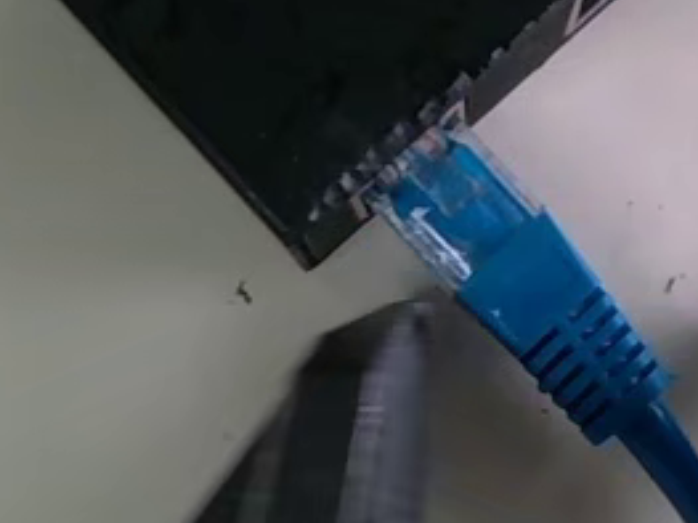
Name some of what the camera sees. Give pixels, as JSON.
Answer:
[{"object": "blue Ethernet cable", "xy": [550, 327]}]

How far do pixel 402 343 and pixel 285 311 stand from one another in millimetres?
17

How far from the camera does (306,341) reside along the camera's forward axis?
10.4cm

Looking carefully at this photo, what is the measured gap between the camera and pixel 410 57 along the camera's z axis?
0.09 metres

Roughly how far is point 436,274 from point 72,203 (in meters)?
0.04

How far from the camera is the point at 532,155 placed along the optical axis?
108 mm

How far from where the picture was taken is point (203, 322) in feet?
0.34

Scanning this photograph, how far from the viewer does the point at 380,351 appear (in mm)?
85

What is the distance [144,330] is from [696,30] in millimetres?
64

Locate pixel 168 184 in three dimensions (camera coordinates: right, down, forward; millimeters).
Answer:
(-17, -8, 106)

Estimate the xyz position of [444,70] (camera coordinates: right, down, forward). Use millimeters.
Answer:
(8, -17, 91)

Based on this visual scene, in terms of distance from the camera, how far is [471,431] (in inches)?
4.03

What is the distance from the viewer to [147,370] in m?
0.10

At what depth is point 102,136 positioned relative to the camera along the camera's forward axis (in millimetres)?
107

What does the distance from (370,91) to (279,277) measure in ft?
0.07
